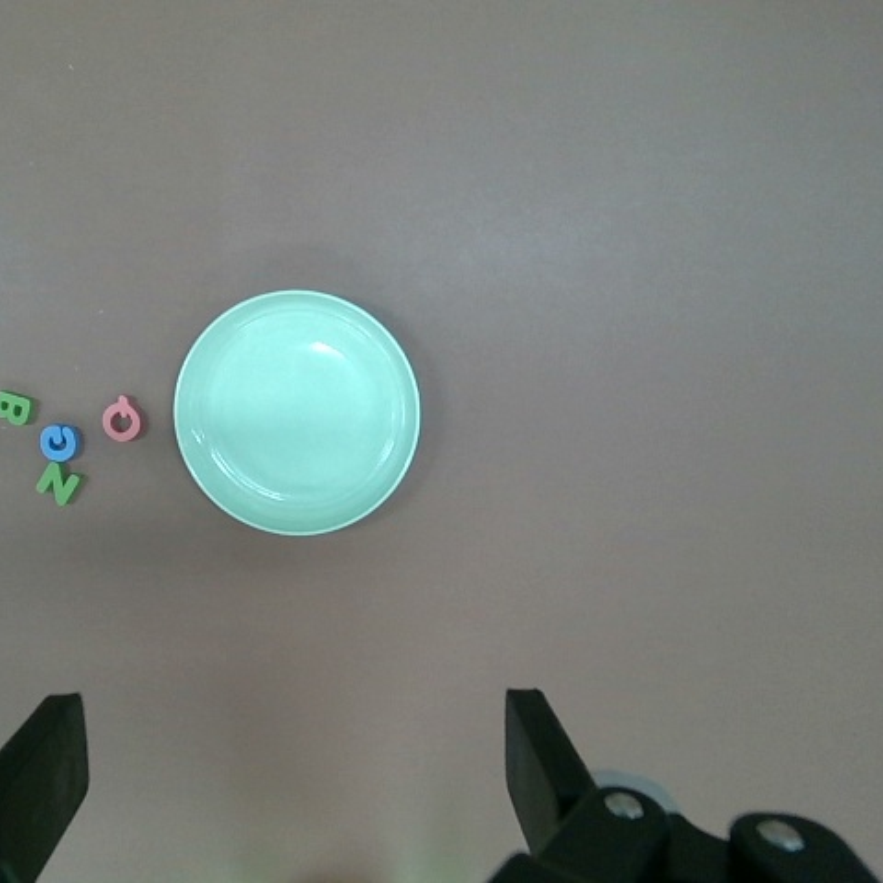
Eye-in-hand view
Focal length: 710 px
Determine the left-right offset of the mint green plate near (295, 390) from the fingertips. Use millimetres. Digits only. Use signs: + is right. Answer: -24
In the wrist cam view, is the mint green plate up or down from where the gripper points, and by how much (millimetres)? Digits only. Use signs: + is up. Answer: 54
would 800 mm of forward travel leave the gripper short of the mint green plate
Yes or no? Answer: no
